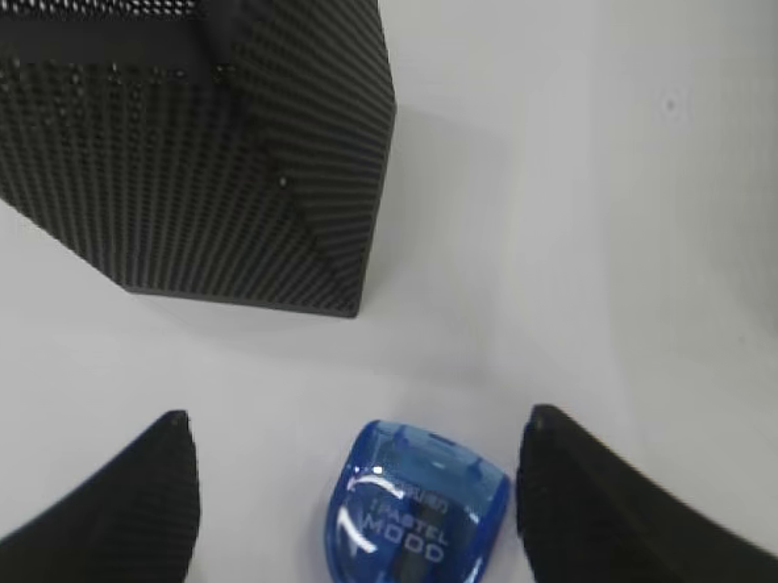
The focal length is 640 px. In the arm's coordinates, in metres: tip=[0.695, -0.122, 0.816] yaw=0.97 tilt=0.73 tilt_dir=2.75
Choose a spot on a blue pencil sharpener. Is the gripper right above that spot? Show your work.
Blue pencil sharpener: at (419, 540)
Going straight down, the gripper lands at: (375, 437)
Error right in the picture ≈ 0.010 m
Error up in the picture ≈ -0.022 m
Picture right, in the arm's axes = (cos(yaw), sin(yaw)) = (cos(0.97), sin(0.97)) = (0.565, 0.825)
Picture up, in the arm's axes = (-sin(yaw), cos(yaw)) = (-0.825, 0.565)
Move = error right * picture right + error up * picture up = 0.010 * (0.565, 0.825) + (-0.022) * (-0.825, 0.565) = (0.024, -0.004) m
Goal = tip + move = (0.695, -0.122) + (0.024, -0.004) = (0.719, -0.126) m
Length of the move = sqrt(0.024^2 + (-0.004)^2) = 0.024 m
Lined up (within 0.02 m)? 0.024 >= 0.02, so no
